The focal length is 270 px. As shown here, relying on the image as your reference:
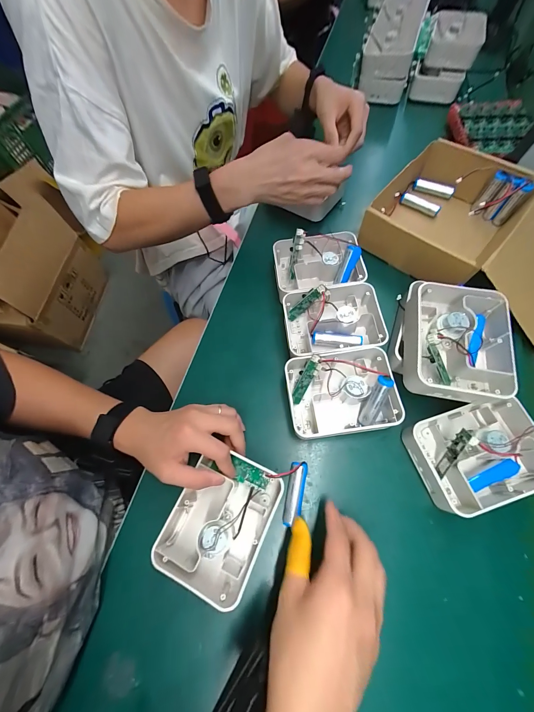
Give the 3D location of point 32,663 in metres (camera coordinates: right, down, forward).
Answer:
(-0.174, 0.229, 0.202)

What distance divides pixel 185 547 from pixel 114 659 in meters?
0.116

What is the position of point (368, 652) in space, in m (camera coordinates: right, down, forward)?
(0.072, 0.211, 0.194)

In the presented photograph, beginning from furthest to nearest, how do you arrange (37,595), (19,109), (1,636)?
(19,109) → (37,595) → (1,636)

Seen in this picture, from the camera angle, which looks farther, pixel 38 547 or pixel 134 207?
pixel 134 207

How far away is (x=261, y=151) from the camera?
0.359m

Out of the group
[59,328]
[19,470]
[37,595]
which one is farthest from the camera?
[59,328]

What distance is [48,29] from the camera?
27.9cm

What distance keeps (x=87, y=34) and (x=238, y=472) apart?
512mm

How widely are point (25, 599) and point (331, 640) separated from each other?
0.741 ft

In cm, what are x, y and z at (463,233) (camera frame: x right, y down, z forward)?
(32.1, -20.1, 44.6)

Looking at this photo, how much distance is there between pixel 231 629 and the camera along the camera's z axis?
28.9cm

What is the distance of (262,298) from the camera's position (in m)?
0.443

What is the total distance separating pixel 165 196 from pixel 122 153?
0.235 feet

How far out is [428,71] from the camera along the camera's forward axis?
58.1 cm

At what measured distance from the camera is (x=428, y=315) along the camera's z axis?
1.108 feet

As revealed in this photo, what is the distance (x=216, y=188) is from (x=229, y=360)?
0.236 metres

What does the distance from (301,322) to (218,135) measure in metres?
0.390

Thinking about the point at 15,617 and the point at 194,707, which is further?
the point at 194,707

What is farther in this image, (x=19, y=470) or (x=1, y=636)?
(x=19, y=470)

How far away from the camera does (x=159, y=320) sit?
1.245 m

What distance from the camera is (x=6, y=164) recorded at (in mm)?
1126

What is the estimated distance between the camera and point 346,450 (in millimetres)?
340
